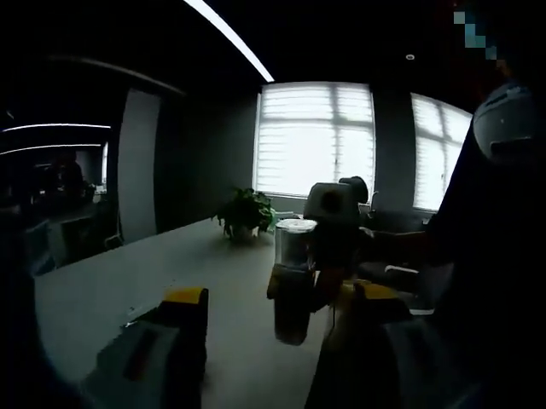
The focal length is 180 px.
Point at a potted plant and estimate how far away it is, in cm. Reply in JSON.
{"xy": [245, 216], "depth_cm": 109.5}
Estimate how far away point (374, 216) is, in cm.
221.1
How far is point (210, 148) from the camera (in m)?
2.775
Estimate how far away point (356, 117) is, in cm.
215.3
